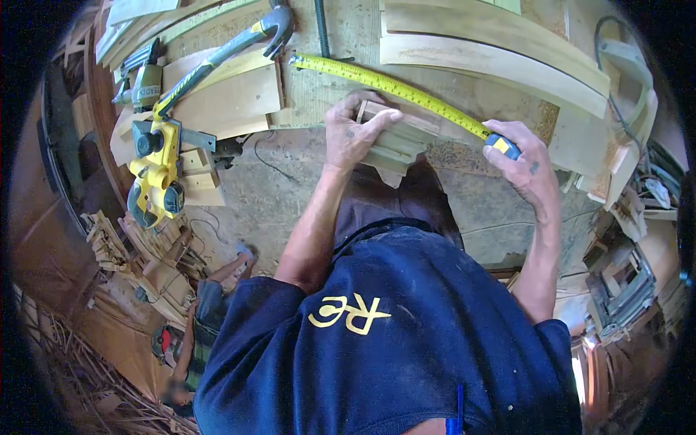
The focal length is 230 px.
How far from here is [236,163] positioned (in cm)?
130.7

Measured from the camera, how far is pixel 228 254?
190.7 centimetres

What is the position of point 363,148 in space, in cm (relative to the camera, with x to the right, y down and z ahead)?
(1.6, -11.4, 31.0)

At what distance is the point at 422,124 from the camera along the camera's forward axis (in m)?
0.293

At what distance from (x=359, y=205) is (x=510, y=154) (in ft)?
1.155

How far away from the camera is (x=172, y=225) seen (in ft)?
5.359

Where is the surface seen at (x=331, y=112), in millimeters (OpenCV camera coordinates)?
(-29, -164, 287)

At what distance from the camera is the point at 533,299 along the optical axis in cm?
23.7

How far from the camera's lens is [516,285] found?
0.952ft

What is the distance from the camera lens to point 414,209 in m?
0.563

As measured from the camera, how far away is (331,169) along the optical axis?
13.09 inches

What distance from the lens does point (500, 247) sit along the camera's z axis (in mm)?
1461

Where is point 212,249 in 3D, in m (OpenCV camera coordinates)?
(-1.405, 0.222, 1.931)
